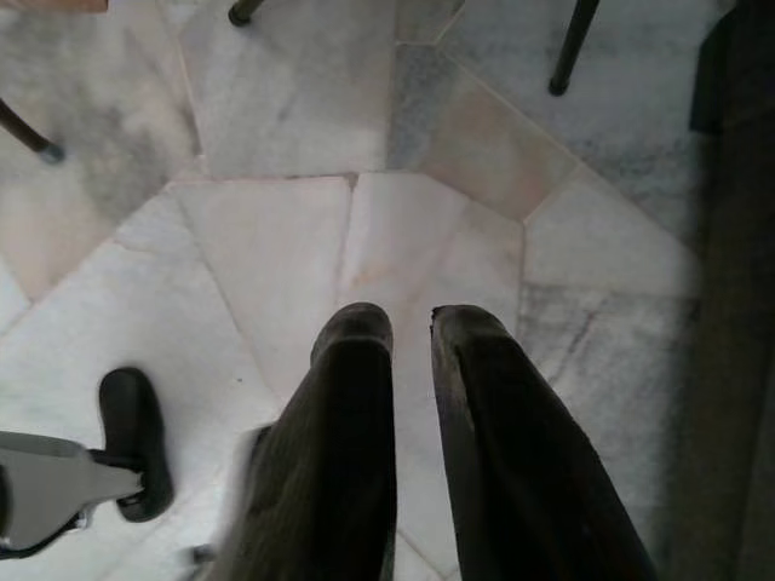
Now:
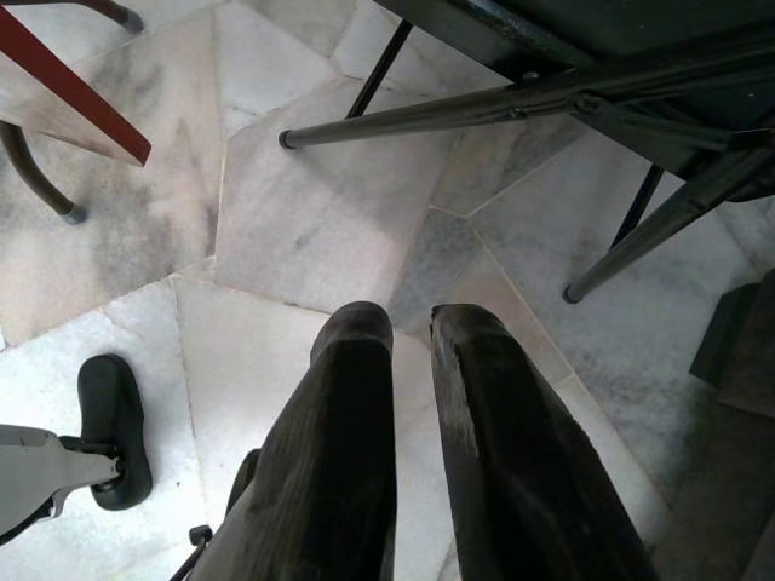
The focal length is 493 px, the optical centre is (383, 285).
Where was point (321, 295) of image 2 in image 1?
[319, 161]
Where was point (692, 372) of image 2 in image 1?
[692, 128]
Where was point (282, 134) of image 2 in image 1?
[231, 11]
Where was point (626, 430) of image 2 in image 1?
[645, 201]
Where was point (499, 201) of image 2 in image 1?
[461, 18]
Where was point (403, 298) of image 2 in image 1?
[398, 139]
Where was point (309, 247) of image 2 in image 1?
[292, 118]
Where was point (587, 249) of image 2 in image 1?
[560, 40]
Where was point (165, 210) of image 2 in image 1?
[139, 123]
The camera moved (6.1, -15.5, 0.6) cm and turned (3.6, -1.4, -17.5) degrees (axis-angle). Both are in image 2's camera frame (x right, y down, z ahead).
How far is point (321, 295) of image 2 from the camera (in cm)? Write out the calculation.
Same point in image 1: (319, 161)
Lens distortion: small
Corrected for the turn = (319, 161) rotated by (-3.6, 1.4, 17.5) degrees = (367, 182)
Disparity in y = 182 − 295 = -113 px
Pixels from centre = 182 − 285 = -103 px
Depth = (focal length × move down − pixels from centre × move ahead) ÷ disparity = (493 × (-15.5) − (-103) × 0.6) ÷ (-113) = (-7641.5 − (-61.8)) ÷ (-113) = -7579.7 ÷ (-113) = 67.1 cm
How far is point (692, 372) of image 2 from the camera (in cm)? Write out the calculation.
Same point in image 1: (692, 128)
Lens distortion: small
Corrected for the turn = (692, 128) rotated by (-3.6, 1.4, 17.5) degrees = (734, 260)
Disparity in y = 260 − 372 = -112 px
Pixels from centre = 260 − 285 = -25 px
Depth = (focal length × move down − pixels from centre × move ahead) ÷ disparity = (493 × (-15.5) − (-25) × 0.6) ÷ (-112) = (-7641.5 − (-15)) ÷ (-112) = -7626.5 ÷ (-112) = 68.1 cm
